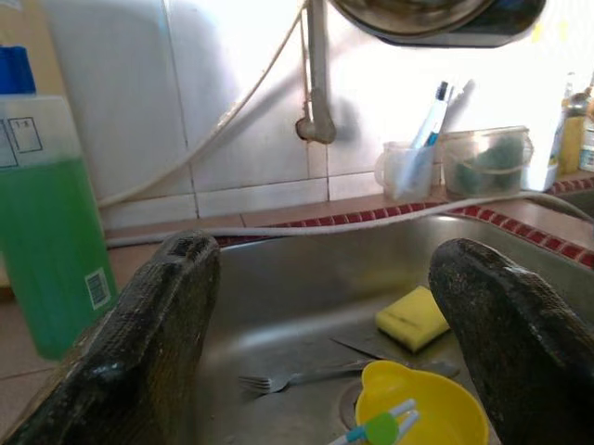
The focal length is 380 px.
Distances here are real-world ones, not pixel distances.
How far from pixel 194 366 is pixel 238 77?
1.462 ft

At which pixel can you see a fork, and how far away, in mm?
[297, 375], 445 mm

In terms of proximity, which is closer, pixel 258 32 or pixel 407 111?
pixel 258 32

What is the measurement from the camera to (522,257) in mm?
427

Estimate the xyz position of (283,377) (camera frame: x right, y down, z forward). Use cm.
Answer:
(-1.9, 18.6, 44.1)

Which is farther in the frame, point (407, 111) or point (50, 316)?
point (407, 111)

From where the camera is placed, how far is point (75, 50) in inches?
16.41

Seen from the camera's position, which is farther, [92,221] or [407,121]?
[407,121]

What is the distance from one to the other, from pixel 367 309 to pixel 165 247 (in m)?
0.468

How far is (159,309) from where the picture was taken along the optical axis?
0.066 metres

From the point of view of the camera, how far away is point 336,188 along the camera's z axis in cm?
55.9

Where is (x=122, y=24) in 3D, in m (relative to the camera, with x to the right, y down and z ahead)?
(-0.201, -0.223, 0.424)

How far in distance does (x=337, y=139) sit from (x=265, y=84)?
0.126 m

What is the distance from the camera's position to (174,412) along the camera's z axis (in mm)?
72

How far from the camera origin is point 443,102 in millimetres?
470

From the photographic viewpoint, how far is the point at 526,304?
68 mm

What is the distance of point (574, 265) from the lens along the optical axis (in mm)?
367

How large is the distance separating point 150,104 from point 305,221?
0.239 m
